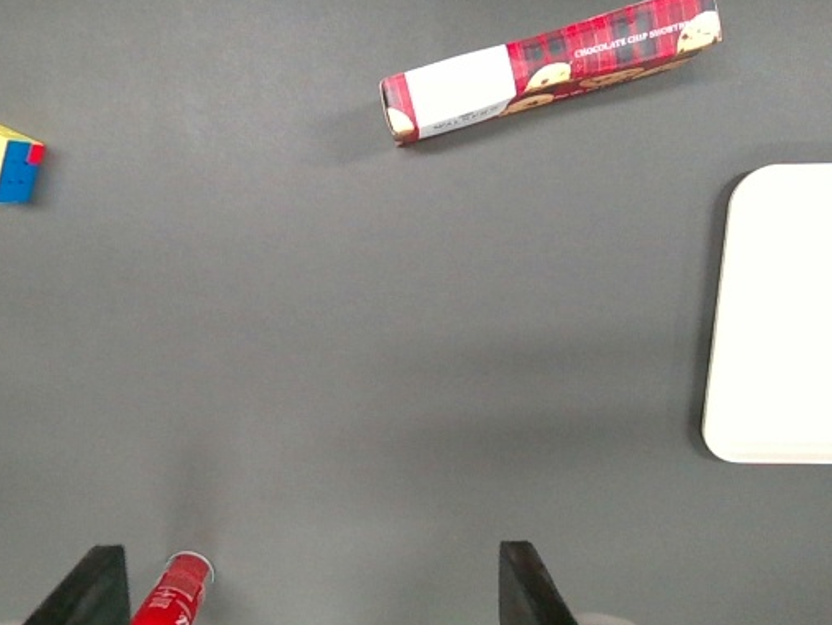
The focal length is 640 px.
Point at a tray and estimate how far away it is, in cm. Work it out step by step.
Position in the image: (798, 316)
Edge pixels: (789, 165), (789, 462)
Apparent size = 462 − 165 = 297 px
Real size ≈ 27.1 cm
Distance from the camera = focal length × real size ÷ apparent size = 640 × 27.1 ÷ 297 = 58.4 cm
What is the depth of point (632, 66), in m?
0.46
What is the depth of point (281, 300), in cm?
57.9
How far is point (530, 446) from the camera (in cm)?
60.2
